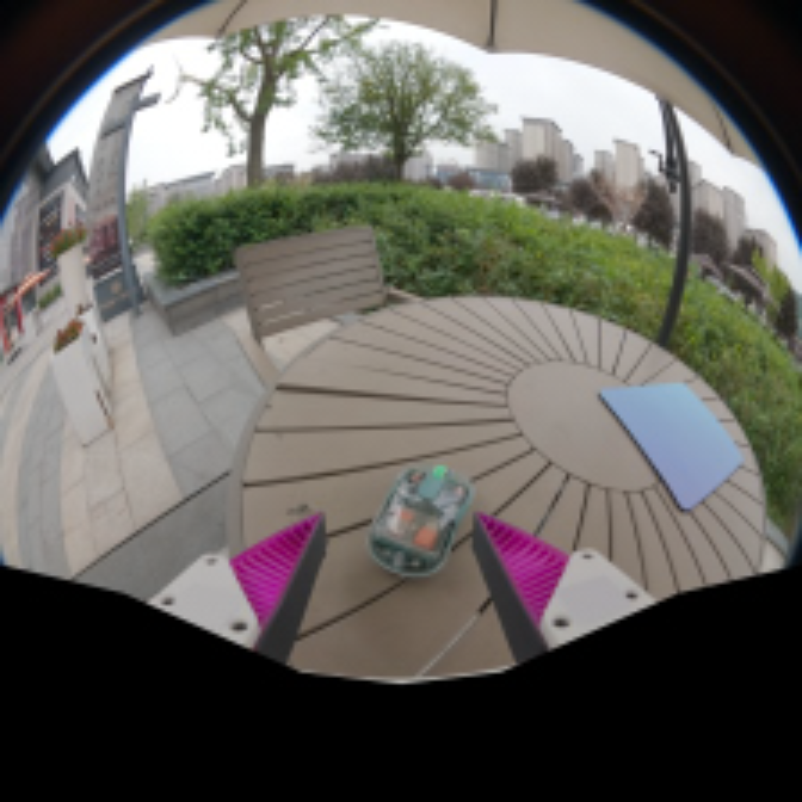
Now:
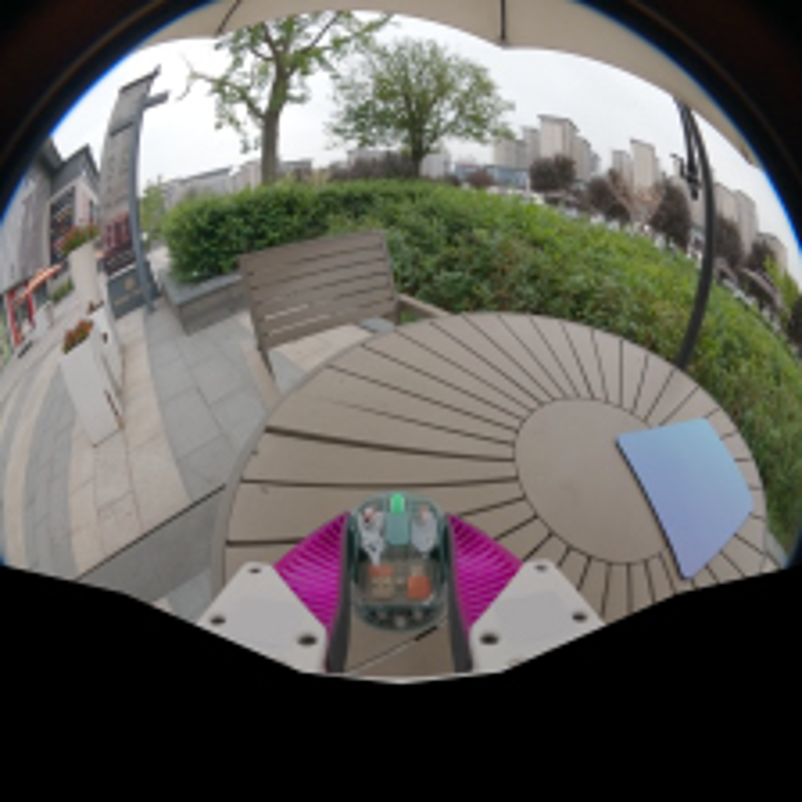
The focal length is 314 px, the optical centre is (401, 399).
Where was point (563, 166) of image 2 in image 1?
[545, 167]
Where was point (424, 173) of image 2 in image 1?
[406, 176]
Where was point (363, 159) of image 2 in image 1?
[345, 162]
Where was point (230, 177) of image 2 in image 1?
[214, 181]
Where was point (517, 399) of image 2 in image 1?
[505, 360]
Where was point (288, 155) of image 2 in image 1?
[271, 159]
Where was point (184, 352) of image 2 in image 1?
[172, 353]
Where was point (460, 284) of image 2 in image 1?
[442, 283]
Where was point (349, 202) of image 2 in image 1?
[332, 205]
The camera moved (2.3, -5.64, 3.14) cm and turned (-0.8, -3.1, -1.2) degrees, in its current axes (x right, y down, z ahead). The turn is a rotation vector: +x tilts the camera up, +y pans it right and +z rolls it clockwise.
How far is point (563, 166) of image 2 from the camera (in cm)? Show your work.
In image 1: (545, 167)
Lens distortion: too large to triangulate
Depth: about 400.2 cm
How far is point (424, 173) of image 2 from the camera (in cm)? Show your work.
In image 1: (406, 176)
Lens distortion: too large to triangulate
Depth: about 517.6 cm
